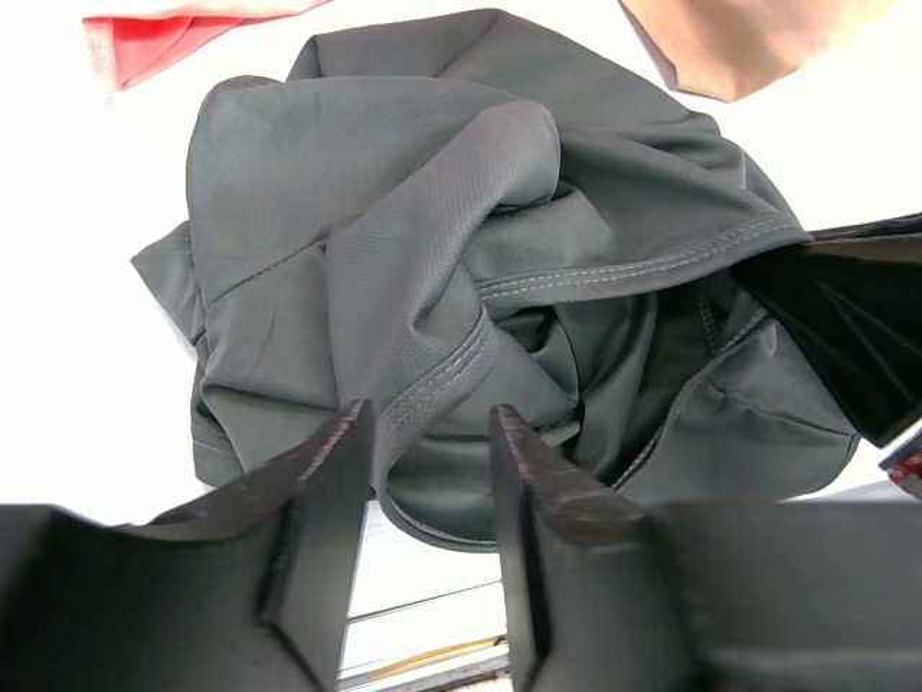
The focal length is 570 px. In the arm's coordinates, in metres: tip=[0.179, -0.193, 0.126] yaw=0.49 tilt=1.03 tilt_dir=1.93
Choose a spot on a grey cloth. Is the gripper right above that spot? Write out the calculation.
Grey cloth: pixel (463, 219)
Where the gripper would land: (423, 415)
Gap right in the image ≈ 0.009 m
Gap up in the image ≈ 0.055 m
Image right, in the arm's axes = (cos(yaw), sin(yaw)) = (cos(0.49), sin(0.49)) = (0.882, 0.471)
Image up, in the arm's axes = (-sin(yaw), cos(yaw)) = (-0.471, 0.882)
Move = gap right · image right + gap up · image up = 0.009 · (0.882, 0.471) + 0.055 · (-0.471, 0.882) = (-0.018, 0.053) m
Target = tip + move = (0.179, -0.193) + (-0.018, 0.053) = (0.161, -0.140) m
Length of the move = √((-0.018)² + 0.053²) = 0.056 m
Lined up (within 0.02 m)? 0.056 ≥ 0.02, so no
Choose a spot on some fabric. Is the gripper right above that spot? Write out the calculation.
Fabric: pixel (139, 36)
Where the gripper would land: (423, 415)
Gap right in the image ≈ -0.112 m
Gap up in the image ≈ 0.163 m
Image right, in the arm's axes = (cos(yaw), sin(yaw)) = (cos(0.49), sin(0.49)) = (0.882, 0.471)
Image up, in the arm's axes = (-sin(yaw), cos(yaw)) = (-0.471, 0.882)
Move = gap right · image right + gap up · image up = -0.112 · (0.882, 0.471) + 0.163 · (-0.471, 0.882) = (-0.176, 0.091) m
Target = tip + move = (0.179, -0.193) + (-0.176, 0.091) = (0.003, -0.102) m
Length of the move = √((-0.176)² + 0.091²) = 0.198 m
Lined up (within 0.02 m)? 0.198 ≥ 0.02, so no
